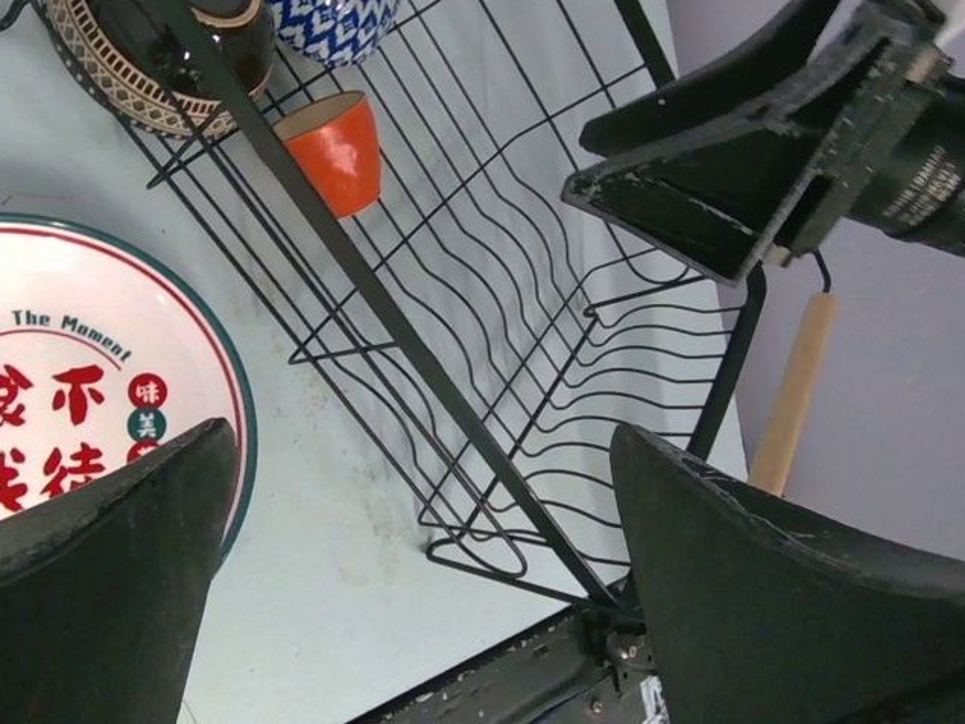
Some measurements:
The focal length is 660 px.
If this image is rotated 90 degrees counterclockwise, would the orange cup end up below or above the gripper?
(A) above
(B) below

(B) below

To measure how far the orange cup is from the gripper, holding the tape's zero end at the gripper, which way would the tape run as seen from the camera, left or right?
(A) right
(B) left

(B) left

